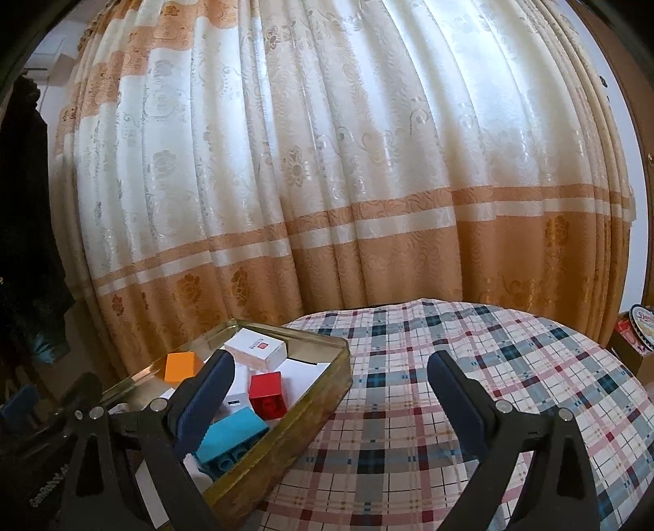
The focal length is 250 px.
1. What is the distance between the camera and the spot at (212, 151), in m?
0.441 m.
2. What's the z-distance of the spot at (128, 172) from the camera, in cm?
50.3 cm.
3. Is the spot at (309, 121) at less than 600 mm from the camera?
Yes.
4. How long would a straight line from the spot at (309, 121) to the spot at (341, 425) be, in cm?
48.7 cm.
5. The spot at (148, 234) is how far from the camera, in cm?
57.1 cm.
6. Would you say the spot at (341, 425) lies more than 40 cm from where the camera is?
No.
